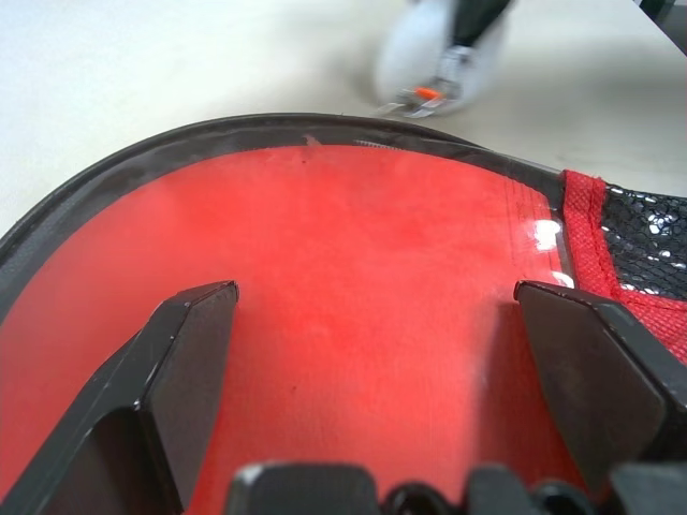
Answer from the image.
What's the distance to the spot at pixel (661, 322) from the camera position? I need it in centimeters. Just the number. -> 10.3
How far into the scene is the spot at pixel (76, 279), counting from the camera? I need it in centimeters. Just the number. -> 11.2
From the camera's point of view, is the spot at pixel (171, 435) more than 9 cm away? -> No
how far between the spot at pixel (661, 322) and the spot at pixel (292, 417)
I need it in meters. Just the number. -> 0.092
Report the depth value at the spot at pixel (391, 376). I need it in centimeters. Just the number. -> 9.5
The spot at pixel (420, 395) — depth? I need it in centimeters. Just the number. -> 9.3
